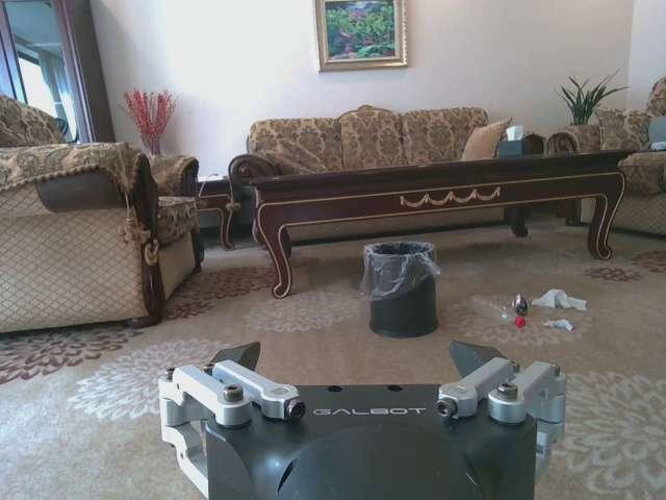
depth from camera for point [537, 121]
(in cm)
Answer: Point [537, 121] sits about 379.4cm away.
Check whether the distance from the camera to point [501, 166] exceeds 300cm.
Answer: Nope.
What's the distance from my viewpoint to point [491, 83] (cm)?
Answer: I'd say 369.8cm.
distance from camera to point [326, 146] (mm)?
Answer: Maybe 3347mm.
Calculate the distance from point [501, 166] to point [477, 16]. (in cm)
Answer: About 258.7cm.
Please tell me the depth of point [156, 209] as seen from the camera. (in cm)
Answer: The depth is 156.4cm.
